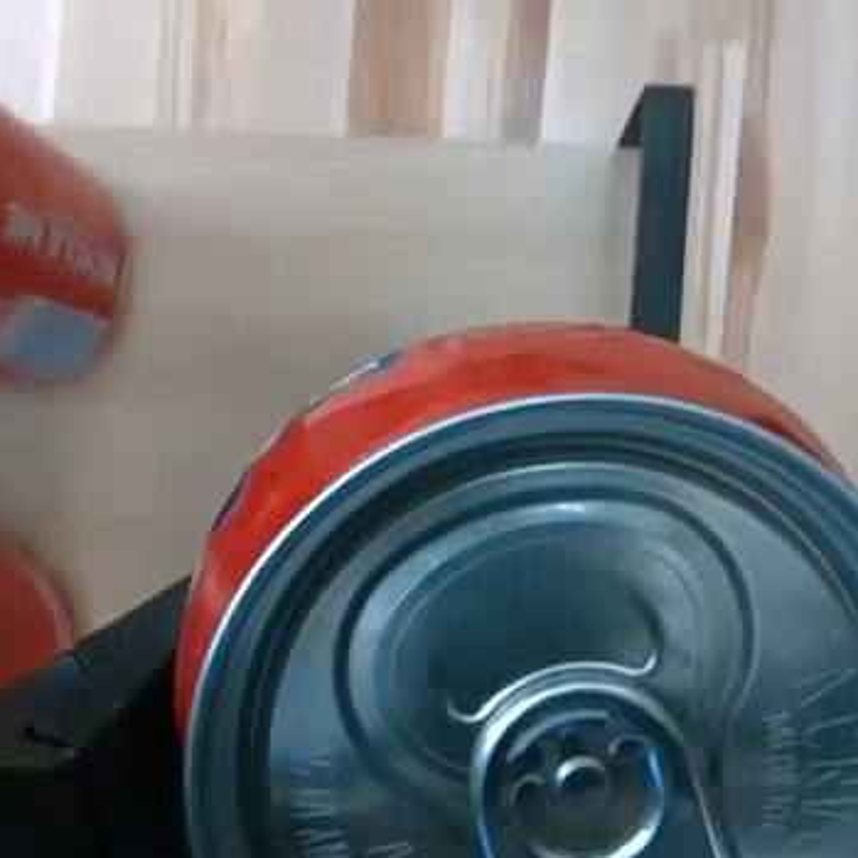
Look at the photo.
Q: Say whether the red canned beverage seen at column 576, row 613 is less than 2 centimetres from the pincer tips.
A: Nope
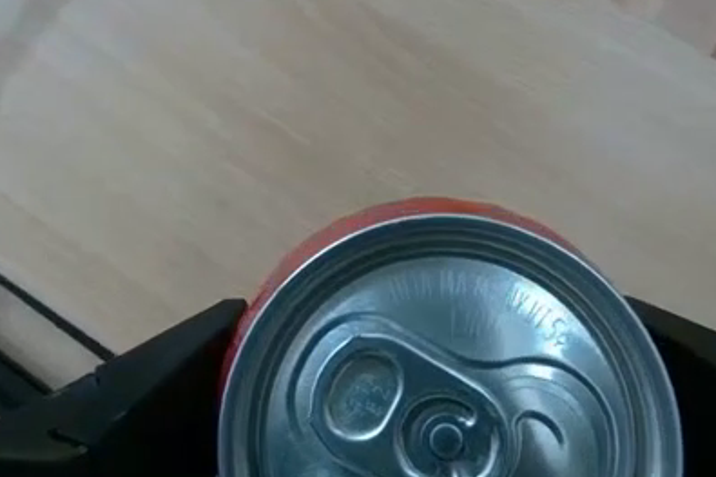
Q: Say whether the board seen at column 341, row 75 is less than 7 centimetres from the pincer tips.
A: Nope
